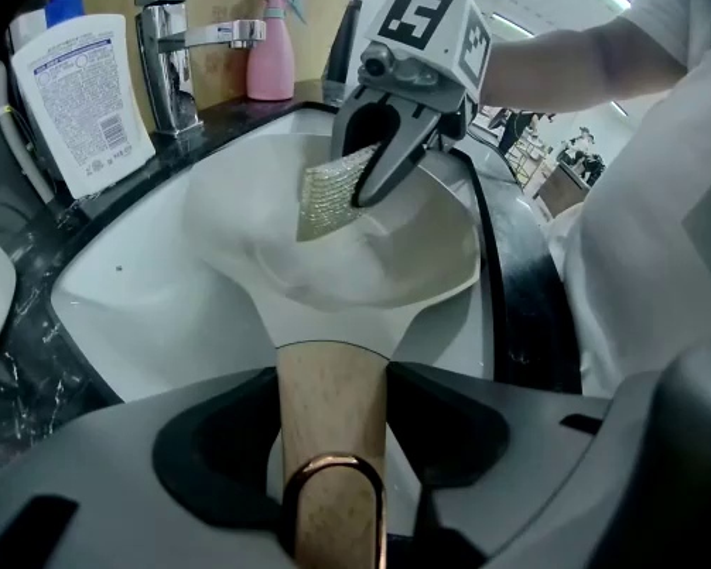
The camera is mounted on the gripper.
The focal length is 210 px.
<question>how far is the wooden handle seen at 332,403 from pixel 198,328 in real life
A) 7.4 centimeters B) 4.3 centimeters C) 12.7 centimeters</question>
<answer>C</answer>
<question>Compare the depth of the wooden handle seen at 332,403 and pixel 263,154. Which is farther?
A) pixel 263,154 B) the wooden handle seen at 332,403</question>
<answer>A</answer>
<question>What is the distance between the camera and pixel 479,185?
A) 48.4 centimeters B) 24.6 centimeters</question>
<answer>B</answer>
